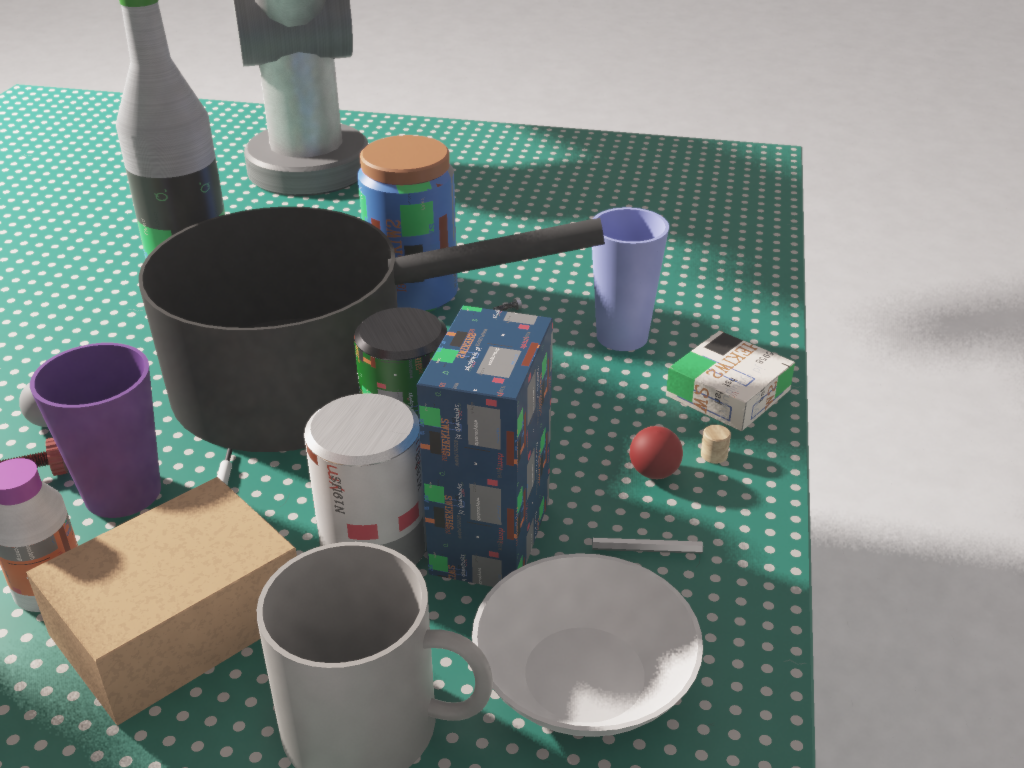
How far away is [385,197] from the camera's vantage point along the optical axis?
94.2cm

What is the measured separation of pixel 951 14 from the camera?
4.424 m

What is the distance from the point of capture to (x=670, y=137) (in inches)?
53.39

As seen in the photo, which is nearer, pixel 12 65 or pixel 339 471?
pixel 339 471

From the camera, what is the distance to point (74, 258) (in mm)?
1103

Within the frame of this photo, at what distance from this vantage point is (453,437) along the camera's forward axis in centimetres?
66.3

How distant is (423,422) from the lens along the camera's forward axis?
0.662 metres

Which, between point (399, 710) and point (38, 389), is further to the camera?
point (38, 389)

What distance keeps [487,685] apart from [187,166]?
537 millimetres

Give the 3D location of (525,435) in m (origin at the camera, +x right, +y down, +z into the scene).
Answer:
(0.008, 0.032, 0.675)

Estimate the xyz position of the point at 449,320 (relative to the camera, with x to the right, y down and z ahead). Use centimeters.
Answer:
(-5.8, -5.9, 100.5)

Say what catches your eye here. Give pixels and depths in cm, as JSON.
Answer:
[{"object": "pot", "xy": [283, 286], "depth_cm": 98.1}, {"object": "box", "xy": [160, 596], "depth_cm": 64.5}]

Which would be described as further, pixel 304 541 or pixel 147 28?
pixel 147 28

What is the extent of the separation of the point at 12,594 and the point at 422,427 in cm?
30.0

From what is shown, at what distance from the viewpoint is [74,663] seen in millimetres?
664

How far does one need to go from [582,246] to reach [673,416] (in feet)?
0.518

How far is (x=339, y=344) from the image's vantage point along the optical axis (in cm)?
81.4

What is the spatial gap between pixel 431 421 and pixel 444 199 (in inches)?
13.93
